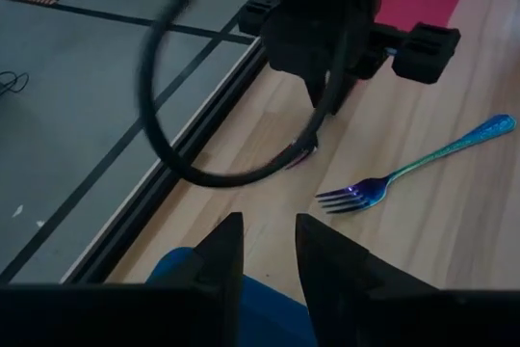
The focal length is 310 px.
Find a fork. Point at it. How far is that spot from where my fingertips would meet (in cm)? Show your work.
Where the fingertips would meet: at (277, 230), depth ≈ 11.0 cm
Fork: at (350, 199), depth ≈ 27.0 cm
Ahead = object depth − fingertip depth = 27.0 − 11.0 = 16.0 cm
Right of the fingertips ≈ 7.8 cm
Down from the fingertips ≈ 0.1 cm
Straight-line distance = √(ahead² + right² + down²) = √(16.0² + 7.8² + 0.1²) = 17.8 cm
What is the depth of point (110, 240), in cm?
28.2
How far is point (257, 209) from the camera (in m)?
0.288
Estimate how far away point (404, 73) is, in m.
0.230
